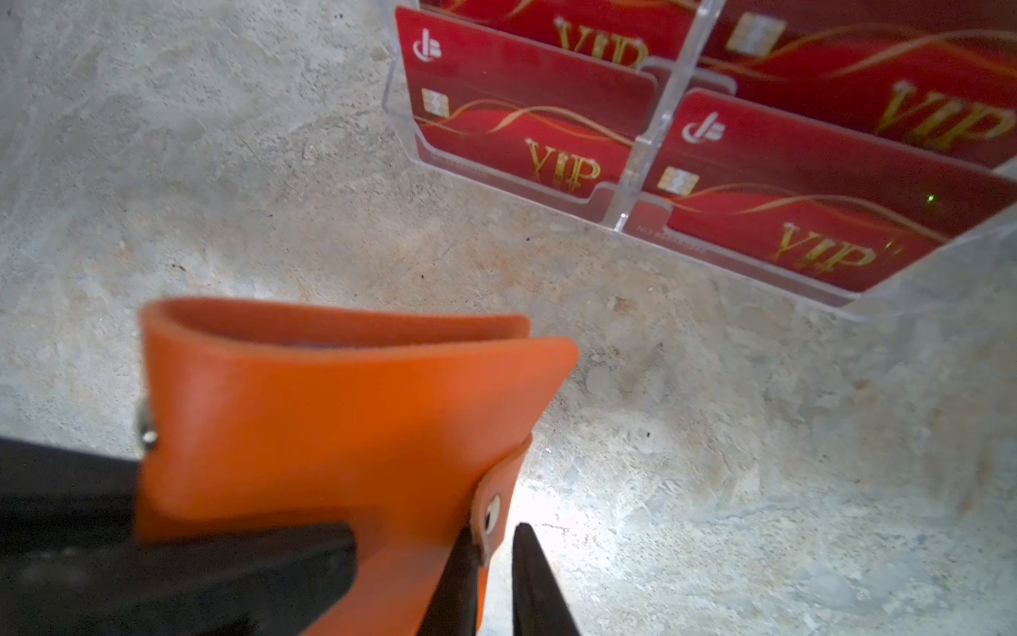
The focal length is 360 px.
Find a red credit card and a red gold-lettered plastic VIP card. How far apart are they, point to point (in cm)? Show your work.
Red credit card: pixel (821, 200), depth ≈ 10.8 cm
Red gold-lettered plastic VIP card: pixel (531, 109), depth ≈ 12.3 cm
Gap in the image plane ≈ 9.3 cm
Depth gap = 12.3 − 10.8 = 1.5 cm
Straight-line distance = √(gap in the image plane² + depth gap²) = √(9.3² + 1.5²) = 9.4 cm
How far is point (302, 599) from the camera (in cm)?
6.0
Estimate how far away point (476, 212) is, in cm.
16.3
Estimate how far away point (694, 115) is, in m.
0.10
